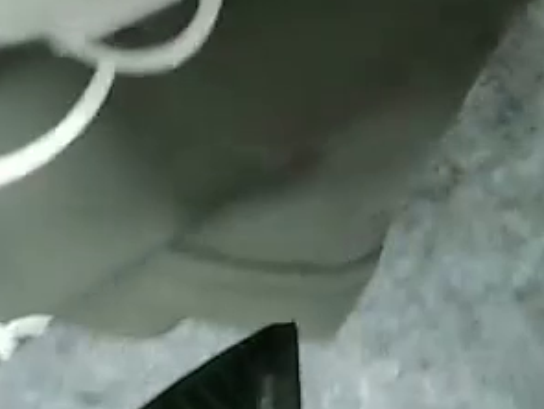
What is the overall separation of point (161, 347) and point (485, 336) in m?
0.077

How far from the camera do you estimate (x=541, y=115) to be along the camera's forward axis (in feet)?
0.566

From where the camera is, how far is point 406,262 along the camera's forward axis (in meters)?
0.187

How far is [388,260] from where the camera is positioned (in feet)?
0.614

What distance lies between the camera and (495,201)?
0.180 meters

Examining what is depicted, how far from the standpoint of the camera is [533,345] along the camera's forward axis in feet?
0.627

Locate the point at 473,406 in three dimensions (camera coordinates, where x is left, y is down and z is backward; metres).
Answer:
(-0.049, 0.049, -0.198)

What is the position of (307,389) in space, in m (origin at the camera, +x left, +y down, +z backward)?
(-0.008, 0.045, -0.201)

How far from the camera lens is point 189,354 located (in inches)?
7.88

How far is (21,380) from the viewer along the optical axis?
8.13 inches

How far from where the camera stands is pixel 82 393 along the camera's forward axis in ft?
0.677

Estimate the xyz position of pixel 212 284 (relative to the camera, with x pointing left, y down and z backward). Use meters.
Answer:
(0.013, 0.018, -0.189)

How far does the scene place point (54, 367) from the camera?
20.5 centimetres
